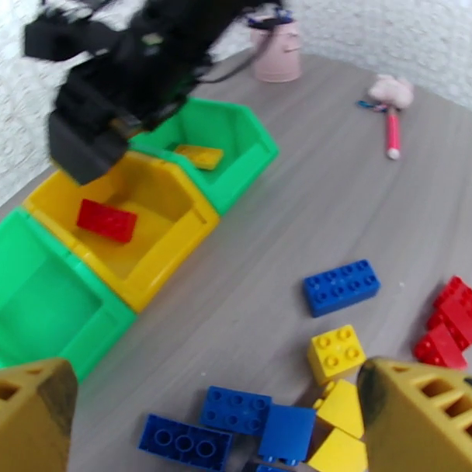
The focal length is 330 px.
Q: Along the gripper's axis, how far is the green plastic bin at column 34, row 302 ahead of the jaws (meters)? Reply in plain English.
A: Measured along the approach axis, the fingertips are short of the green plastic bin at column 34, row 302 by 0.185 m.
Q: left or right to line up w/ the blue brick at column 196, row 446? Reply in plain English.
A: For alignment with the blue brick at column 196, row 446, the direction of travel is left.
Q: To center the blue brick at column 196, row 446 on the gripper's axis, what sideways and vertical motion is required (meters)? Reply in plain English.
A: The sideways and vertical offset from the gripper's axis to the blue brick at column 196, row 446 is 0.011 m to the left and 0.144 m down.
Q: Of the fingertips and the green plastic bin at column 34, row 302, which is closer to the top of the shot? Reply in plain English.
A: The green plastic bin at column 34, row 302 is closer to the top edge than the fingertips.
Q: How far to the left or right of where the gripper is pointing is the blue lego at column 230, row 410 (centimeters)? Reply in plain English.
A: The lateral move that lines the hand up with the blue lego at column 230, row 410 is 1.3 cm to the right.
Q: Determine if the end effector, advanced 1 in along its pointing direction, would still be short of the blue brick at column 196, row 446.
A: Yes.
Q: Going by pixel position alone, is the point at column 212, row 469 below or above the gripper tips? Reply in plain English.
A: The point at column 212, row 469 appears below the gripper tips in the camera image.
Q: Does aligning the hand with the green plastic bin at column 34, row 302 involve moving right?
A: No.
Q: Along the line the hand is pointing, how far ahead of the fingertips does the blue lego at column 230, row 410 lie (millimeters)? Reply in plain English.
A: The forward offset of the blue lego at column 230, row 410 from the gripper's fingertips along the gripper's pointing direction is 63 mm.
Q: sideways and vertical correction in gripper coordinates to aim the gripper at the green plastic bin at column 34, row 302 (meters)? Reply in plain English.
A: The in-plane displacement from the gripper axis to the green plastic bin at column 34, row 302 amounts to 0.196 m to the left and 0.137 m down.
